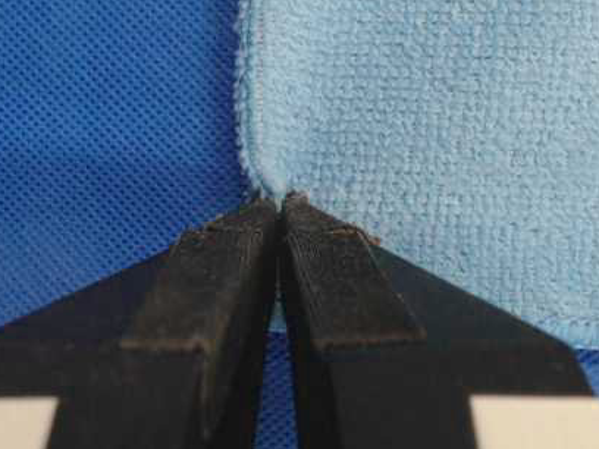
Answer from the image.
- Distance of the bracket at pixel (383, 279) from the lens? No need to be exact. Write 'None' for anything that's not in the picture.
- None
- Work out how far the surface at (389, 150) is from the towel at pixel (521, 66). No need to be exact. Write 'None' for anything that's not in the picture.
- 3cm
